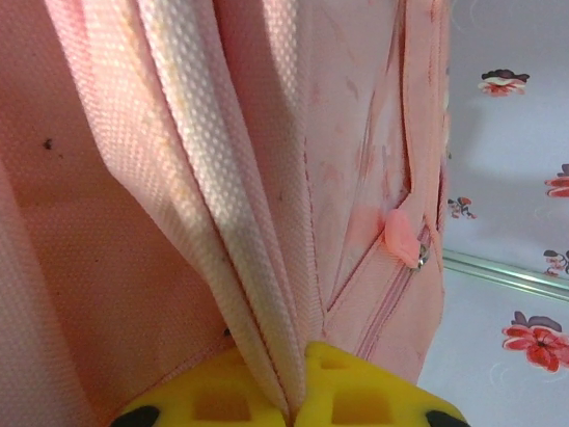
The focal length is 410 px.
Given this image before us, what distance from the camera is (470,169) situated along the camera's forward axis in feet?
1.78

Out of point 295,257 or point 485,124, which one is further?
point 485,124

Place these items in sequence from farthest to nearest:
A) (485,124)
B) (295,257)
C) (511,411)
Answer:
1. (511,411)
2. (485,124)
3. (295,257)

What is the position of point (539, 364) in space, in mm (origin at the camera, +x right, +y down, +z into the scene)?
(421, 248, 666)

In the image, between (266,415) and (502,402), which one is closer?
(266,415)

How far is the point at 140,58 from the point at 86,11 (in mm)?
10

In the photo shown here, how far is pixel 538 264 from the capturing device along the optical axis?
2.256 ft

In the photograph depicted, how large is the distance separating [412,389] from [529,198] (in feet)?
1.87

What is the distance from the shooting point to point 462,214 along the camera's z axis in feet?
2.13

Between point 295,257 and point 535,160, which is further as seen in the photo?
point 535,160

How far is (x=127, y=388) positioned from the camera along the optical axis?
7.9 cm

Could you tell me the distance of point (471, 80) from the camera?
1.369 feet

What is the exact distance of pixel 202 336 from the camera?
0.278 ft

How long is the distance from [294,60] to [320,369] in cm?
5.6

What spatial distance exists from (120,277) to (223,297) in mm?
25

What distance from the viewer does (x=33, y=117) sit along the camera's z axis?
63 mm

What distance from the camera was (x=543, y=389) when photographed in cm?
64.8

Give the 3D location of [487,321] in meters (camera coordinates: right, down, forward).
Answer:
(0.364, 0.193, 0.725)

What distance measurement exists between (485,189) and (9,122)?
1.968 ft

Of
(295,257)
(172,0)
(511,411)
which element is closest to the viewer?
(172,0)

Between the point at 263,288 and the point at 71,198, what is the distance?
3.7 centimetres

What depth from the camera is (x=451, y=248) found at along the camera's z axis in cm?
77.4

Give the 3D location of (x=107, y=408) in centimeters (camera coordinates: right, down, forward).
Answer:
(-3.3, 3.7, 7.6)
